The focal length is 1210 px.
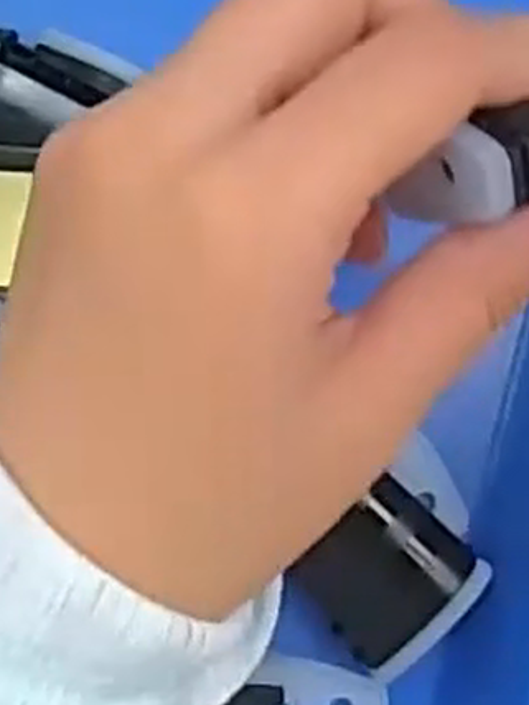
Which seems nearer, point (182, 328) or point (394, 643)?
point (182, 328)

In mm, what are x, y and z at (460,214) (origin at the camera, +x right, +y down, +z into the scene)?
(28, -20, 175)

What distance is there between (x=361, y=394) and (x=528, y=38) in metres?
0.057

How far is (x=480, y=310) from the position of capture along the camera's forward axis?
0.179m

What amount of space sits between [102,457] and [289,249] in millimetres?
40

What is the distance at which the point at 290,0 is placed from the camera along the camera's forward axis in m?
0.172

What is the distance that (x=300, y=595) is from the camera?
0.916ft

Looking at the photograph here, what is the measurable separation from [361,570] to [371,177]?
0.437ft

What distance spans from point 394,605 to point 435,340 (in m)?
0.111

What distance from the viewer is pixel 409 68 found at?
163mm

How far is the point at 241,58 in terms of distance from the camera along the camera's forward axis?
168 mm

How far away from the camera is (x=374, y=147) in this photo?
161 millimetres

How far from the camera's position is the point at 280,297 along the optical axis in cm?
16.1

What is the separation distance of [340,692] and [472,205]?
0.494ft

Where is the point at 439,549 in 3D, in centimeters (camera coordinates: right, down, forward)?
(3.8, 4.3, 27.0)

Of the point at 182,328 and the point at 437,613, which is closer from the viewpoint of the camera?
the point at 182,328

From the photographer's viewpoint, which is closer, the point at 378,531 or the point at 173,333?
the point at 173,333

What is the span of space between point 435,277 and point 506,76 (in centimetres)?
3.0

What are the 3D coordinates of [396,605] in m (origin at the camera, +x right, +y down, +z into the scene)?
(0.029, 0.056, 0.273)

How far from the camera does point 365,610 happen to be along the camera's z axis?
0.900 feet

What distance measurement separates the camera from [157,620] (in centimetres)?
17.4
